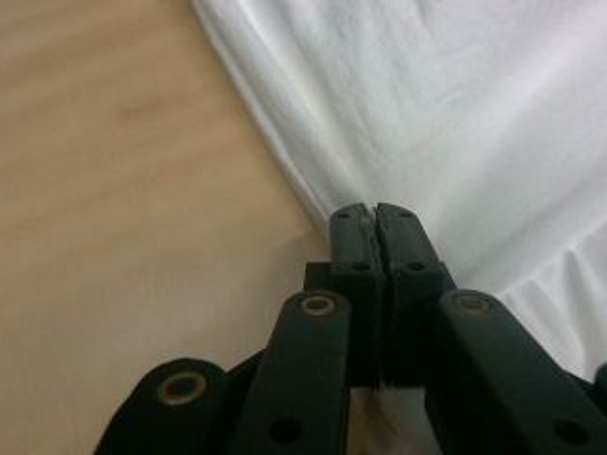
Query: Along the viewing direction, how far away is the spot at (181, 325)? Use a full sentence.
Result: The range from the camera to the spot at (181, 325) is 11.3 centimetres.
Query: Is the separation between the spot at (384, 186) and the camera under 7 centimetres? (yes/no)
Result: no
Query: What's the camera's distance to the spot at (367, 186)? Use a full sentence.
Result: The spot at (367, 186) appears at a camera distance of 11.5 centimetres.
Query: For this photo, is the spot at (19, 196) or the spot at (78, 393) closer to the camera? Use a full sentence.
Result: Looking at the spot at (19, 196) and the spot at (78, 393), what sits nearer the lens is the spot at (78, 393).
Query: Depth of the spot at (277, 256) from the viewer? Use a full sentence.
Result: The spot at (277, 256) appears at a camera distance of 11.9 centimetres.
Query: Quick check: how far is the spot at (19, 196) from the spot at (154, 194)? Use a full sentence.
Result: From the spot at (19, 196) to the spot at (154, 194) it is 4.3 centimetres.
